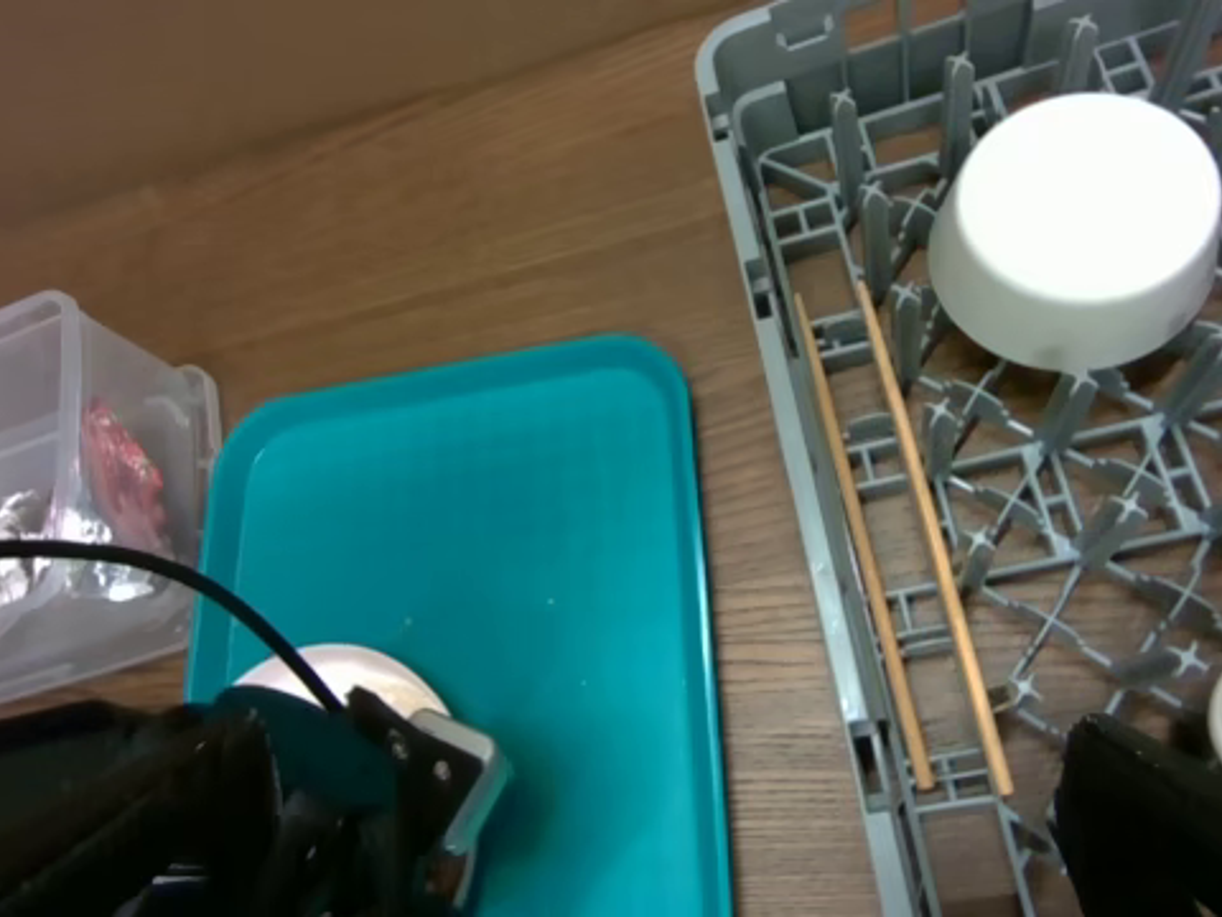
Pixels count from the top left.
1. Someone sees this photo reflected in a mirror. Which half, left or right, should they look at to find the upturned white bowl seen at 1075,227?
left
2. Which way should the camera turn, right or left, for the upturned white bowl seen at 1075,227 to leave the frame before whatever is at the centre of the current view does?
left
